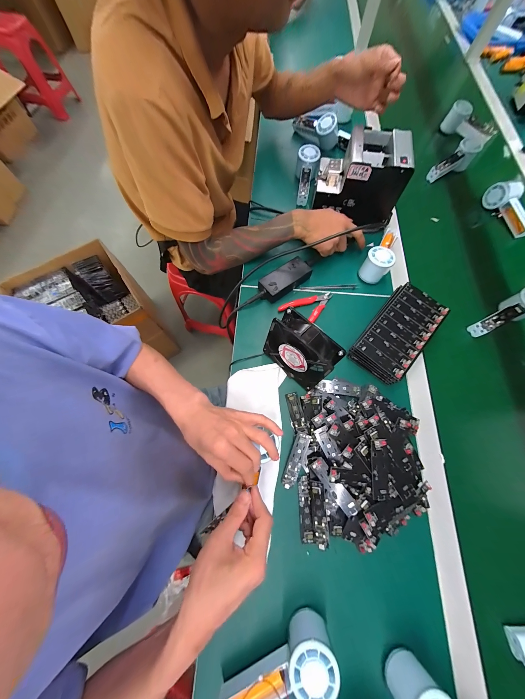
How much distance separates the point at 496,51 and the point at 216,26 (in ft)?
4.601

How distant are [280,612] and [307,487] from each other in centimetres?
16.8

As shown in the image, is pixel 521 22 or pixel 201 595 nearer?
pixel 201 595

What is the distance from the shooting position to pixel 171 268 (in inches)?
34.50

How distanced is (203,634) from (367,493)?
26.0 cm

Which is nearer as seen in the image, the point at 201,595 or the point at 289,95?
the point at 201,595

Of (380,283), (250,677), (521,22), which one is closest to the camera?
(250,677)

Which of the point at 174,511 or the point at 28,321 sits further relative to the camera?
the point at 174,511

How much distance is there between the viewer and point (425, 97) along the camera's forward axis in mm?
1034

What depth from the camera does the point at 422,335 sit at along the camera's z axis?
1.411 ft

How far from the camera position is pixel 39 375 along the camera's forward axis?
218 millimetres

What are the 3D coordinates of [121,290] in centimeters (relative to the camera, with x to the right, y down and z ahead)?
(-68.8, -28.7, 109.7)

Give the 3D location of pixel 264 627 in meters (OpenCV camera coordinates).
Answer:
(0.003, 0.399, 0.322)

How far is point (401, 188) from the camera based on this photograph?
473 millimetres

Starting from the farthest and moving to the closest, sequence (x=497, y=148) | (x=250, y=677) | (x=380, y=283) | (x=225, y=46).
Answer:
(x=497, y=148) → (x=380, y=283) → (x=225, y=46) → (x=250, y=677)

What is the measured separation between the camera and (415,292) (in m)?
0.467

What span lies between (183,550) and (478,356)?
3.590 ft

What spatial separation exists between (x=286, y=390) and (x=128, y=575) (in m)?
0.339

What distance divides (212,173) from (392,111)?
1.302 meters

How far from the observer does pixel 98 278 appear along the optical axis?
3.269 ft

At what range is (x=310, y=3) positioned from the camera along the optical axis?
107.7 centimetres

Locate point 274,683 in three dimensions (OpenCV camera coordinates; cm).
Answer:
(1.4, 41.1, 27.6)

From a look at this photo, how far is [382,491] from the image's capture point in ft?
1.105
